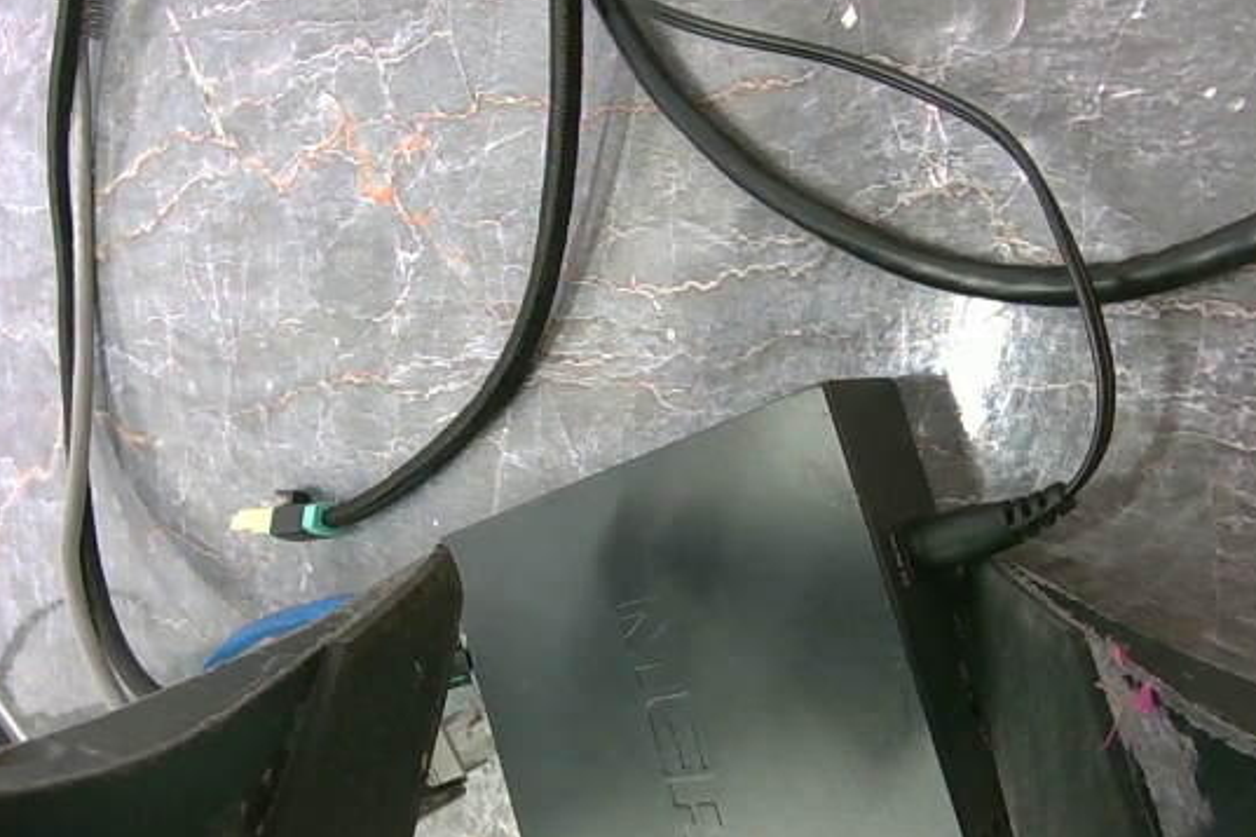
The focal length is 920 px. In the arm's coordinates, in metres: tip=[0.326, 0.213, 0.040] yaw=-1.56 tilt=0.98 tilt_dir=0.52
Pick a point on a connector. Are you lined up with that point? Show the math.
Connector: pixel (971, 533)
Where the gripper would land, going straight down: (726, 576)
Offset right in the picture: about 0.038 m
Offset up in the picture: about 0.010 m
Picture right, in the arm's axes = (cos(yaw), sin(yaw)) = (cos(-1.56), sin(-1.56)) = (0.011, -1.000)
Picture up, in the arm's axes = (-sin(yaw), cos(yaw)) = (1.000, 0.011)
Move = offset right * picture right + offset up * picture up = 0.038 * (0.011, -1.000) + 0.010 * (1.000, 0.011) = (0.010, -0.038) m
New position = tip + move = (0.326, 0.213) + (0.010, -0.038) = (0.336, 0.175) m
Length of the move = sqrt(0.010^2 + (-0.038)^2) = 0.039 m
Lined up (within 0.02 m)? 0.039 >= 0.02, so no
